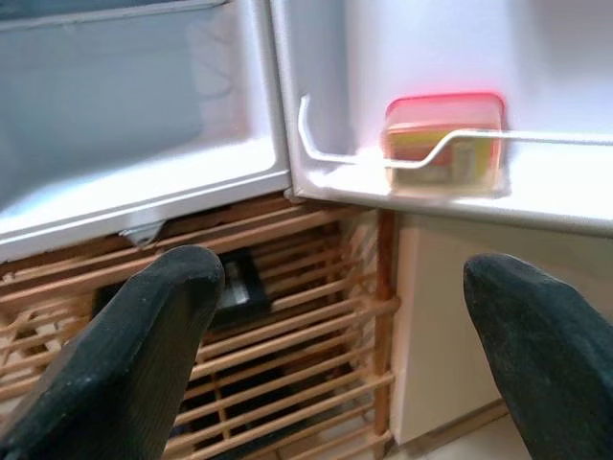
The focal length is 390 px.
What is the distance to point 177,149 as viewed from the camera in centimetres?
58.1

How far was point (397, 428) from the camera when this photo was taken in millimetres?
798

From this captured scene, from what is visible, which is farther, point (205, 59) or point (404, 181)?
point (205, 59)

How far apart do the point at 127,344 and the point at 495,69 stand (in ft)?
1.02

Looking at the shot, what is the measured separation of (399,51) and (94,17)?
0.41m

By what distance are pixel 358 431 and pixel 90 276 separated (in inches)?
26.42

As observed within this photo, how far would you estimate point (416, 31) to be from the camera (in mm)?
298

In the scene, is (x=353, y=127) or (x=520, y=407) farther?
(x=353, y=127)

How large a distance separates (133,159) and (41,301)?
0.25 meters

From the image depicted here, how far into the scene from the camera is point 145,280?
7.4cm

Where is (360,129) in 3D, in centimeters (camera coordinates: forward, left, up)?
(36.2, -4.5, 9.4)

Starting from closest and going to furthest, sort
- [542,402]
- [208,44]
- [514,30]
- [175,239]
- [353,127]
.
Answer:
[542,402] → [514,30] → [353,127] → [175,239] → [208,44]

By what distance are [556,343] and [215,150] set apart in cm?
53.9

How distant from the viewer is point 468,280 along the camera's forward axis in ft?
0.31

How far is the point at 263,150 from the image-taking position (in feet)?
1.67

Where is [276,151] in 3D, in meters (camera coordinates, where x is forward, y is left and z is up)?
(0.348, 0.031, 0.071)

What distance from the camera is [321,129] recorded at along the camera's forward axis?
1.167 feet

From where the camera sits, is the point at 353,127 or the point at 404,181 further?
the point at 353,127

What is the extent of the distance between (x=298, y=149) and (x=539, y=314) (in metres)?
0.29

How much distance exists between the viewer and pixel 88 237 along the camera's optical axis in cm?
43.2

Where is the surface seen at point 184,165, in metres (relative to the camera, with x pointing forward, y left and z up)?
(0.532, 0.173, 0.091)

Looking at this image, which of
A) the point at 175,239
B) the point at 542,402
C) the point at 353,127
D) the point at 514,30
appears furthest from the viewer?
the point at 175,239

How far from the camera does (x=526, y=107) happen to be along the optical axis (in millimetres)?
290
